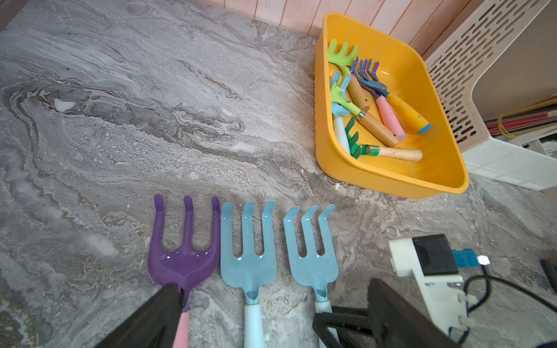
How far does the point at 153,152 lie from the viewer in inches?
9.79

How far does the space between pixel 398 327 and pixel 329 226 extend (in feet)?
0.680

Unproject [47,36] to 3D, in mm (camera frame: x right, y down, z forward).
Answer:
(-310, -183, 268)

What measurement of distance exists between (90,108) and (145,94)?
0.214 ft

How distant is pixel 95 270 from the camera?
0.187m

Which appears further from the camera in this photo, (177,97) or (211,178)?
(177,97)

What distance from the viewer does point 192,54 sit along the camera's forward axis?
338mm

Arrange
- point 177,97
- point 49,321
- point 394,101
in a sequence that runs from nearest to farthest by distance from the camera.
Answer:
point 49,321, point 177,97, point 394,101

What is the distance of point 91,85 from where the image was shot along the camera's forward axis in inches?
10.32

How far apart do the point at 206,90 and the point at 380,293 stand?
0.330 metres

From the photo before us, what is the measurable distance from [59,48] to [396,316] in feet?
1.463

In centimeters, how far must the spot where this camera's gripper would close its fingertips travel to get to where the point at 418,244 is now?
14.1

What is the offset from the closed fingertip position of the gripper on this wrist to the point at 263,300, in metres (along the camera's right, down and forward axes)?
(-0.011, 0.077, 0.121)

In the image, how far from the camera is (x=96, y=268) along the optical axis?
188 mm

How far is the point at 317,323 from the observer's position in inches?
8.00

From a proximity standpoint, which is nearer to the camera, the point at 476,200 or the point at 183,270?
the point at 183,270

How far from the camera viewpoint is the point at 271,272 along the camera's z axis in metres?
0.226

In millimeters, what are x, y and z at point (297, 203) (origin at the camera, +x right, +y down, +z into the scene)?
(33, 34, 276)

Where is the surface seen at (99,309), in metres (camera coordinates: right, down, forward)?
(-0.159, 0.112, 0.177)

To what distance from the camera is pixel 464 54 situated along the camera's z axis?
0.395m

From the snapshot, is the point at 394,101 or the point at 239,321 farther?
the point at 394,101

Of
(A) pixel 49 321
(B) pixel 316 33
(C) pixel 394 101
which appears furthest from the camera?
(B) pixel 316 33

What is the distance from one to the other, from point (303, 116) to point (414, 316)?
0.322 meters

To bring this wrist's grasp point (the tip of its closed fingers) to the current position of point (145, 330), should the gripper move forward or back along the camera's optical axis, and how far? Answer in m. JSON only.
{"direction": "back", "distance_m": 0.026}

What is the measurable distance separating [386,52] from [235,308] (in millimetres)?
545

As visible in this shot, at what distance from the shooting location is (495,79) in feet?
1.156

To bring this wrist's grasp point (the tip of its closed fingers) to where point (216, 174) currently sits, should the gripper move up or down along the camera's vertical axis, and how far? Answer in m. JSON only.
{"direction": "up", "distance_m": 0.055}
